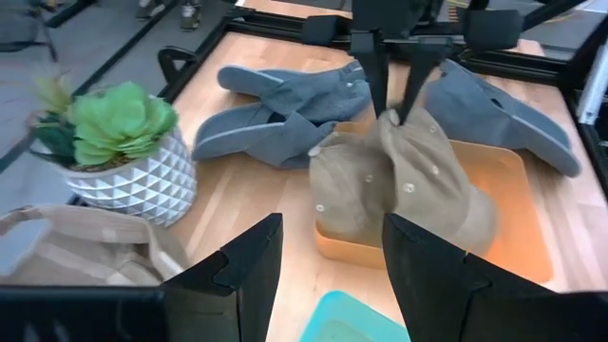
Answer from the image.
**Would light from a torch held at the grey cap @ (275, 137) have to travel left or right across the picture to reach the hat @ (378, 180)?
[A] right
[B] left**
A

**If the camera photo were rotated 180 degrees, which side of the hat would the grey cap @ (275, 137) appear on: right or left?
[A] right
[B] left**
A

